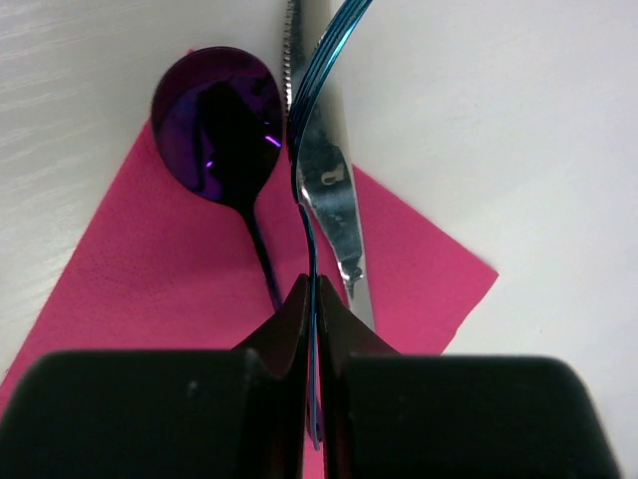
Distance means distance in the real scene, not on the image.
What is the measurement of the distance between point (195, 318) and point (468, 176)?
0.452ft

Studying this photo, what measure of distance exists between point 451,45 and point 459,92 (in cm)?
1.9

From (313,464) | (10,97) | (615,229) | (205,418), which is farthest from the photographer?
(615,229)

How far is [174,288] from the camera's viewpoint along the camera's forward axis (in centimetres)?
14.6

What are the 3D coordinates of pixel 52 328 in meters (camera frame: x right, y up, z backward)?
(-0.093, -0.030, -0.134)

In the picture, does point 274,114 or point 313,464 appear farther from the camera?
point 313,464

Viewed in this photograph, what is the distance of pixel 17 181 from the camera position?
11.2 cm

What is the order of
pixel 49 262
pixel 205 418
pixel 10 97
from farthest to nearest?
1. pixel 49 262
2. pixel 10 97
3. pixel 205 418

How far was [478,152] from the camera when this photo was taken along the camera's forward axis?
0.181 meters

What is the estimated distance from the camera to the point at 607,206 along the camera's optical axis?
248 mm

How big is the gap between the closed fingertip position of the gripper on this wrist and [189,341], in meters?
0.056

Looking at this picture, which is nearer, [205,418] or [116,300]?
[205,418]

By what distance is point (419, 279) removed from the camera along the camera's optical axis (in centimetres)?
20.1

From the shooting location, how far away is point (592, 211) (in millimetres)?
243

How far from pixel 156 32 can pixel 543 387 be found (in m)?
0.124

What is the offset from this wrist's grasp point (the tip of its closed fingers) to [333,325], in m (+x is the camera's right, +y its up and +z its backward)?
(0.007, -0.003, 0.050)

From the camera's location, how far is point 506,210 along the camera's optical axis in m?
0.207

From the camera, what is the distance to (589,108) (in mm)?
200

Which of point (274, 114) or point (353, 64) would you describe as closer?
point (274, 114)

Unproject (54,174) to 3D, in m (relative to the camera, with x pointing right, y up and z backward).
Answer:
(-0.079, 0.020, -0.115)

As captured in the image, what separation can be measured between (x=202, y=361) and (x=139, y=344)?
13.4 cm

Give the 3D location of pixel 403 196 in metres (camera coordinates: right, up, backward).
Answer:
(0.037, 0.020, -0.174)

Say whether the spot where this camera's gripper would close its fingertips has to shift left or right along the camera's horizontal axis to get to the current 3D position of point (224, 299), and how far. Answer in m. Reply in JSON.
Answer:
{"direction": "left", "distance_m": 0.035}

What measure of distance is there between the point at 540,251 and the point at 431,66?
0.147m

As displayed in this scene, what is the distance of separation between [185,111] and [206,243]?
5.6cm

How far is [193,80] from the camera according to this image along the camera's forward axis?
0.319ft

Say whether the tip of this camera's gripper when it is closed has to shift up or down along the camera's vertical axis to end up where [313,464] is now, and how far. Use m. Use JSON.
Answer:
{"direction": "down", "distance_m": 0.115}
